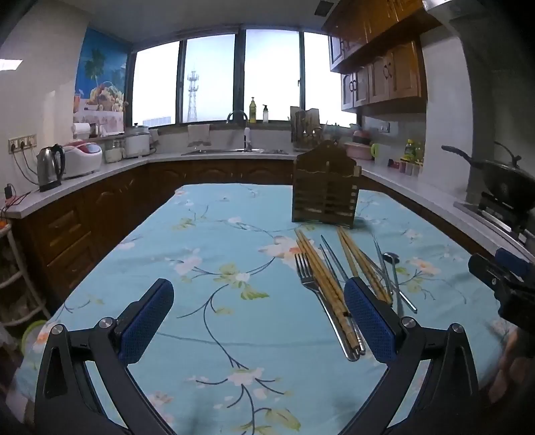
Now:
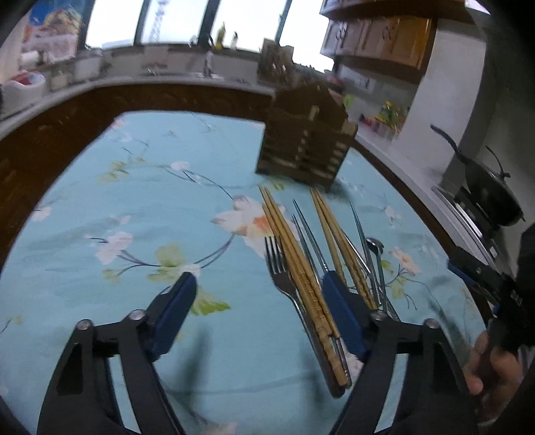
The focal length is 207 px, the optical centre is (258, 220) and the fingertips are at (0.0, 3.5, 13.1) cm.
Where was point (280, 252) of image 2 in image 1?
[306, 264]
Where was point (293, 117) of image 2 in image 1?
[312, 173]
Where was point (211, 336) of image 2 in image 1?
[253, 312]
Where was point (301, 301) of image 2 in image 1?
[322, 293]
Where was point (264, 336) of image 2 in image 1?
[292, 312]
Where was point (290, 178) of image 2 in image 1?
[319, 222]
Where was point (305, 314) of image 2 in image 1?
[325, 300]
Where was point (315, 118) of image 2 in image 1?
[328, 170]
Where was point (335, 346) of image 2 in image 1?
[349, 321]
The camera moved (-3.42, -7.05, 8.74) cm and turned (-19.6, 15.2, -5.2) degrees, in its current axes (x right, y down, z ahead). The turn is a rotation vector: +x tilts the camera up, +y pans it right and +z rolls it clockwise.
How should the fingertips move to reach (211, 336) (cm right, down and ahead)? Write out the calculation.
In image 1: (253, 312)
Lens distortion: too large to triangulate
Depth ~ 14.4 cm
Right of the camera ~ -3.7 cm
Down from the camera ~ 9.3 cm
Offset = (right, down, depth) - fingertips = (-3.7, 9.3, 14.4) - (0.0, 3.5, 13.1) = (-3.7, 5.8, 1.3) cm
Between the fingers? no
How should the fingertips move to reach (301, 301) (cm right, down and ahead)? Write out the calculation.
In image 1: (322, 293)
Lens distortion: small
Without the rotation = (322, 293) rotated by (19.6, -15.2, 5.2) degrees = (260, 220)
Disparity in y = 220 - 301 = -81 px
Pixels from centre = 220 - 220 = 0 px
Depth = (focal length * move down - pixels from centre * move ahead) / disparity = (207 * (-7.05) - 0 * 8.74) / (-81) = (-1459.35 - 0) / (-81) = -1459.35 / (-81) = 18.0 cm
Right of the camera ~ 4.1 cm
Down from the camera ~ 7.6 cm
Offset = (right, down, depth) - fingertips = (4.1, 7.6, 18.0) - (0.0, 3.5, 13.1) = (4.1, 4.1, 4.9) cm
Between the fingers? no
